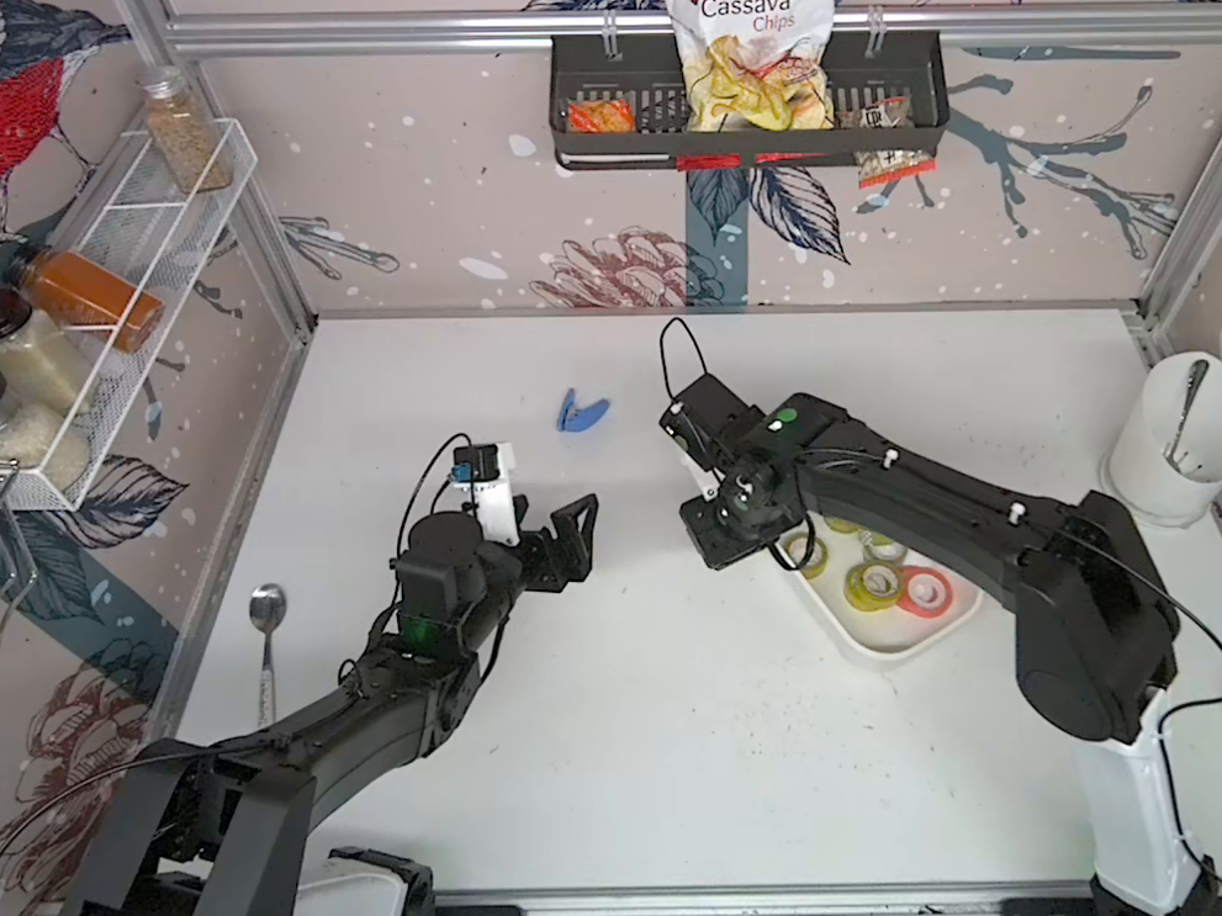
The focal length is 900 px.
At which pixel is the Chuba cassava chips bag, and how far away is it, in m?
(750, 65), 0.876 m
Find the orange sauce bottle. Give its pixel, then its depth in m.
(75, 291), 0.728 m
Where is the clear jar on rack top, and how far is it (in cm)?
(180, 125), 85.4 cm
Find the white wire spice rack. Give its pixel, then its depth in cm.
(164, 202), 89.6 cm
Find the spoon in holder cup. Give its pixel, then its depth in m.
(1181, 460), 1.037 m
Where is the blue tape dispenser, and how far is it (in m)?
(575, 421), 1.089 m
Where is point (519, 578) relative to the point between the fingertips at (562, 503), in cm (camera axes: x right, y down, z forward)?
-2.3, 5.1, -10.9
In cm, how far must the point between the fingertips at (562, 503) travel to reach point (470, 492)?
13.9
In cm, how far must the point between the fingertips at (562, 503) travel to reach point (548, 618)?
14.5
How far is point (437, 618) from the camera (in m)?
0.68
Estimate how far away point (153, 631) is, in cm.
95.7
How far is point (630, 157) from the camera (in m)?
0.93
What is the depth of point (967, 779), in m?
0.84
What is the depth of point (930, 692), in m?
0.89
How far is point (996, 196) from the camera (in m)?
1.17
